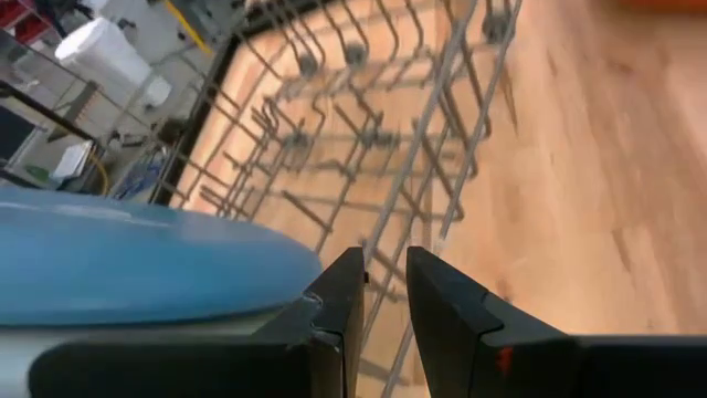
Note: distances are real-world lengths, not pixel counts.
Prompt: Distance of pixel 662,300 relative to pixel 74,157?
Response: 322.4 cm

Prompt: Distance of pixel 460,368 relative to pixel 296,221?
Response: 30.1 cm

Prompt: Distance of pixel 323,135 relative to pixel 486,301?
Response: 35.3 cm

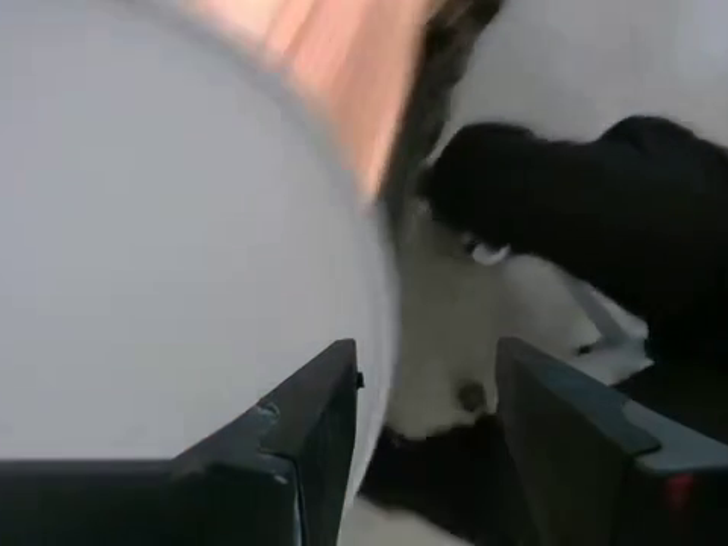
Prompt: Distance of pixel 290,410 relative to pixel 504,194?
Response: 59.1 cm

Prompt: Distance of pixel 79,41 relative to pixel 517,308?
Response: 111.8 cm

Prompt: Distance of pixel 182,191 relative to pixel 329,404?
Response: 16.5 cm

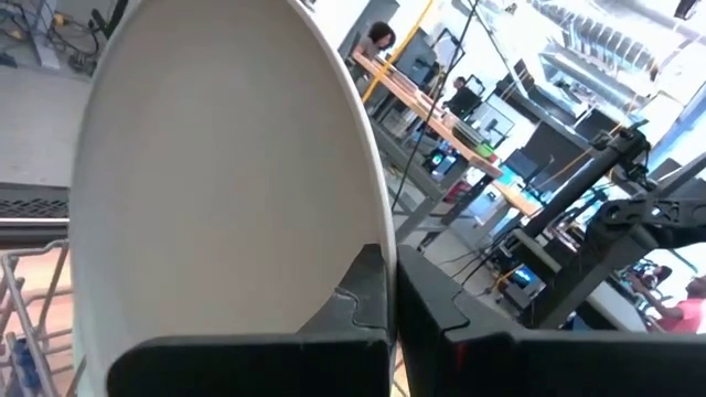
Prompt: Distance of pixel 183,171 relative to pixel 140,56?
Response: 5.7 cm

Prompt: Distance of pixel 241,140 relative to pixel 27,296?
Response: 34.2 cm

Prompt: Distance of pixel 488,283 relative to pixel 138,116?
Response: 364.1 cm

